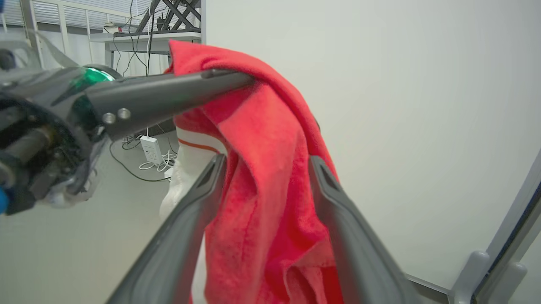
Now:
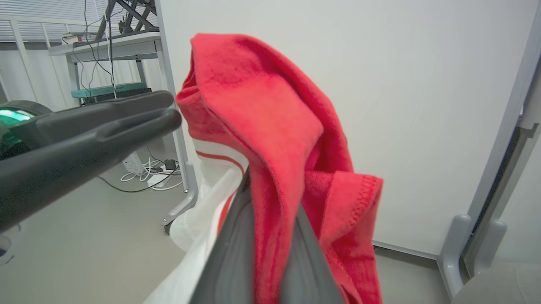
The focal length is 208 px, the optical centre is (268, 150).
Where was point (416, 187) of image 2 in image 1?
[436, 217]
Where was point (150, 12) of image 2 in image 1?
[190, 13]
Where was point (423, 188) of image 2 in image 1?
[443, 220]
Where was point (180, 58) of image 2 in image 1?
hidden
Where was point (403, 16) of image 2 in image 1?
[445, 46]
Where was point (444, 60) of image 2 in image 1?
[481, 94]
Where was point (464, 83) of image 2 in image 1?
[500, 119]
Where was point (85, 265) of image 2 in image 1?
[97, 246]
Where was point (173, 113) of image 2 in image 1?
moved
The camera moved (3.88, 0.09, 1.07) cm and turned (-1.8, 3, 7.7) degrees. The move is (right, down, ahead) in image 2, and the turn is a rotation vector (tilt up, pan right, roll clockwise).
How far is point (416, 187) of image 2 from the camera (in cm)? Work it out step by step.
Match in image 1: (436, 217)
Lens distortion: too large to triangulate
Estimated depth ≈ 57.9 cm
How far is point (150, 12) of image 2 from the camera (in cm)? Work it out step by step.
Match in image 1: (190, 13)
Lens distortion: small
Without the rotation = (190, 13) rotated by (1.8, -3, -7.7) degrees = (156, 13)
Parallax in x = 156 − 150 = 6 px, too small to triangulate
Estimated depth ≈ 117.9 cm
